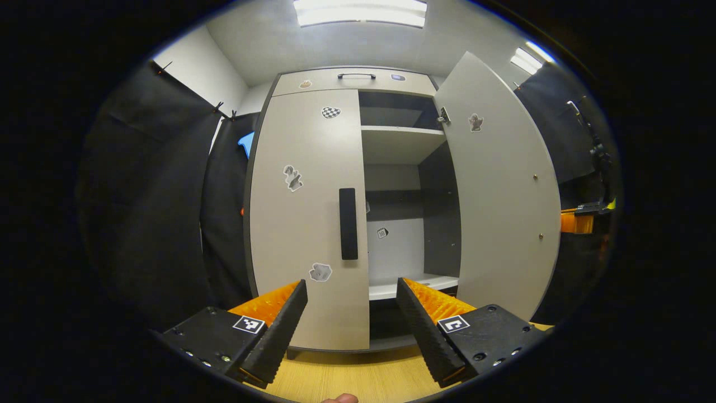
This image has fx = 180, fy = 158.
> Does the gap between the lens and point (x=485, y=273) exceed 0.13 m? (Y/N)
Y
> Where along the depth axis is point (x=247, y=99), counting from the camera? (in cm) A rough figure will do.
Close to 142 cm.
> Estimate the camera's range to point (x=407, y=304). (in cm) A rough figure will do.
The depth is 11 cm.
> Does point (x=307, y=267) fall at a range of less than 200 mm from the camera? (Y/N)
N
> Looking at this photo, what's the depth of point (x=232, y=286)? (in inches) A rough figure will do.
It's about 27 in away.
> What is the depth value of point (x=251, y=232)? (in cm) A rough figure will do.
About 33 cm from the camera.
